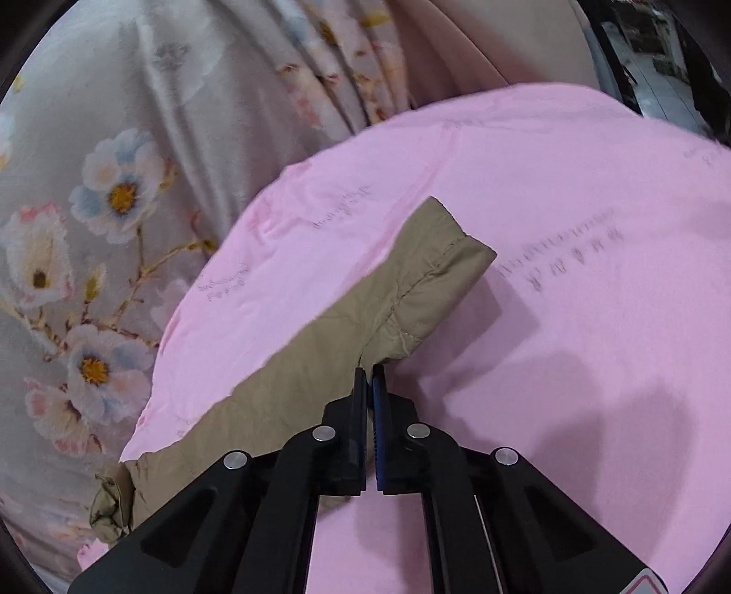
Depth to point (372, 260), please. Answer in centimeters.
21.1 centimeters
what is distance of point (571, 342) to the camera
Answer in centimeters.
9.9 centimeters
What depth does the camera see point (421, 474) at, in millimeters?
64 millimeters
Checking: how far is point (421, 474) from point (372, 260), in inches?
6.6 inches
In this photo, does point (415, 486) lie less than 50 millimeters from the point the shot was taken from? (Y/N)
N
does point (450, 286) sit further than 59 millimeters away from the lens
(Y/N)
Y
